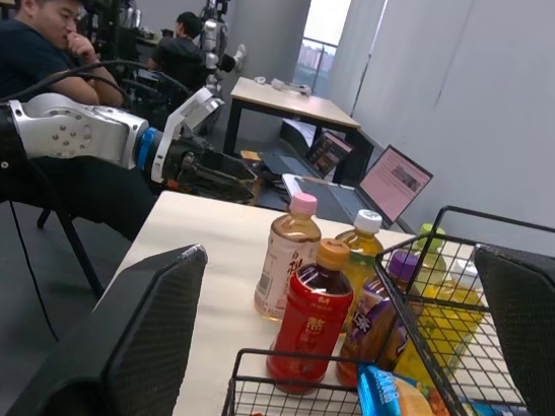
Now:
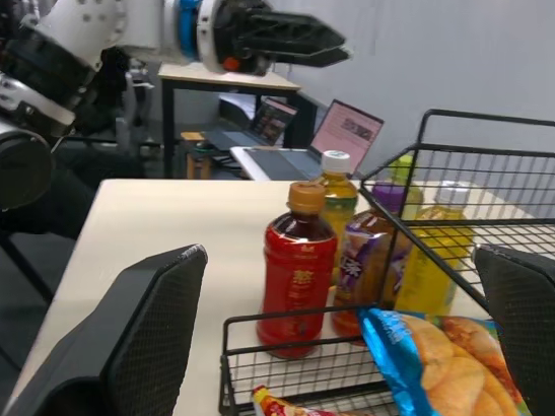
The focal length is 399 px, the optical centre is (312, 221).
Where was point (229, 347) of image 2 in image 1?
[239, 373]
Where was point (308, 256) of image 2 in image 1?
[323, 306]
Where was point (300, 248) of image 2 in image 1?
[317, 298]
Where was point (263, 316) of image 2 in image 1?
[273, 352]
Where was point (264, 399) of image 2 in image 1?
out of view
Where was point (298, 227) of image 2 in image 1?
[319, 279]
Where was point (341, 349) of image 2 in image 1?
[336, 396]
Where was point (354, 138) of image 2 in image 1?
[401, 186]
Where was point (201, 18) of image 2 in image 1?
moved
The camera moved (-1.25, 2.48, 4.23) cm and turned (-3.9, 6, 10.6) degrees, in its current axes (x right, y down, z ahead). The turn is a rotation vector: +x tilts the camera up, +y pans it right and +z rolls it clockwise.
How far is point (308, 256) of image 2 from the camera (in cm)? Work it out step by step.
In image 1: (323, 306)
Lens distortion: small
Without the rotation = (323, 306) rotated by (3.9, -6, -10.6) degrees = (294, 279)
Disparity in y = 279 - 256 = 23 px
Pixels from centre = 279 - 221 = 58 px
Depth = (focal length × move down - pixels from centre × move ahead) / disparity = (399 × 2.48 - 58 × 4.23) / 23 = (989.52 - 245.34) / 23 = 744.18 / 23 = 32.4 cm
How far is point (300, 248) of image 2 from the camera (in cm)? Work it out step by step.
In image 1: (317, 298)
Lens distortion: small
Without the rotation = (317, 298) rotated by (3.9, -6, -10.6) degrees = (287, 272)
Disparity in y = 272 - 248 = 24 px
Pixels from centre = 272 - 221 = 51 px
Depth = (focal length × move down - pixels from centre × move ahead) / disparity = (399 × 2.48 - 51 × 4.23) / 24 = (989.52 - 215.73) / 24 = 773.79 / 24 = 32.2 cm
